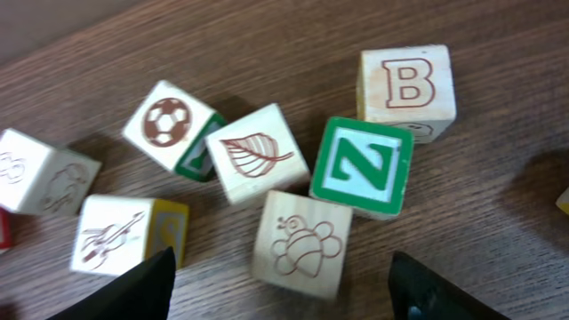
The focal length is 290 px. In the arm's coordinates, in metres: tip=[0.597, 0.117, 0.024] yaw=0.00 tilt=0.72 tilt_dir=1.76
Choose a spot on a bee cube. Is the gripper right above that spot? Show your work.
Bee cube: at (302, 242)
Spot straight below the gripper: (282, 264)
Offset right in the image ≈ 0.007 m
Offset up in the image ≈ 0.007 m
Image right, in the arm's axes = (cos(yaw), sin(yaw)) = (cos(0.00), sin(0.00)) = (1.000, 0.000)
Image up, in the arm's axes = (-sin(yaw), cos(yaw)) = (0.000, 1.000)
Move = offset right × image right + offset up × image up = 0.007 × (1.000, 0.000) + 0.007 × (0.000, 1.000) = (0.007, 0.007) m
New position = tip + move = (0.597, 0.117) + (0.007, 0.007) = (0.604, 0.124) m
Length of the move = √(0.007² + 0.007²) = 0.010 m
Lined up (within 0.02 m)? 0.010 < 0.02, so yes
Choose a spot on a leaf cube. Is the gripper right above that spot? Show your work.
Leaf cube: at (258, 152)
Spot straight below the gripper: (282, 264)
Offset right in the image ≈ -0.009 m
Offset up in the image ≈ 0.040 m
Image right, in the arm's axes = (cos(yaw), sin(yaw)) = (cos(0.00), sin(0.00)) = (1.000, 0.000)
Image up, in the arm's axes = (-sin(yaw), cos(yaw)) = (0.000, 1.000)
Move = offset right × image right + offset up × image up = -0.009 × (1.000, 0.000) + 0.040 × (0.000, 1.000) = (-0.009, 0.040) m
New position = tip + move = (0.597, 0.117) + (-0.009, 0.040) = (0.588, 0.157) m
Length of the move = √((-0.009)² + 0.040²) = 0.041 m
Lined up (within 0.02 m)? 0.041 ≥ 0.02, so no
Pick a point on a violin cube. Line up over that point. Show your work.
Violin cube: at (116, 233)
Spot straight below the gripper: (282, 264)
Offset right in the image ≈ -0.067 m
Offset up in the image ≈ 0.010 m
Image right, in the arm's axes = (cos(yaw), sin(yaw)) = (cos(0.00), sin(0.00)) = (1.000, 0.000)
Image up, in the arm's axes = (-sin(yaw), cos(yaw)) = (0.000, 1.000)
Move = offset right × image right + offset up × image up = -0.067 × (1.000, 0.000) + 0.010 × (0.000, 1.000) = (-0.067, 0.010) m
New position = tip + move = (0.597, 0.117) + (-0.067, 0.010) = (0.530, 0.127) m
Length of the move = √((-0.067)² + 0.010²) = 0.068 m
Already lined up (within 0.02 m)? 0.068 ≥ 0.02, so no
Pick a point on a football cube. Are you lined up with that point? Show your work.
Football cube: at (169, 124)
Spot straight below the gripper: (282, 264)
Offset right in the image ≈ -0.050 m
Offset up in the image ≈ 0.055 m
Image right, in the arm's axes = (cos(yaw), sin(yaw)) = (cos(0.00), sin(0.00)) = (1.000, 0.000)
Image up, in the arm's axes = (-sin(yaw), cos(yaw)) = (0.000, 1.000)
Move = offset right × image right + offset up × image up = -0.050 × (1.000, 0.000) + 0.055 × (0.000, 1.000) = (-0.050, 0.055) m
New position = tip + move = (0.597, 0.117) + (-0.050, 0.055) = (0.547, 0.172) m
Length of the move = √((-0.050)² + 0.055²) = 0.074 m
Lined up (within 0.02 m)? 0.074 ≥ 0.02, so no
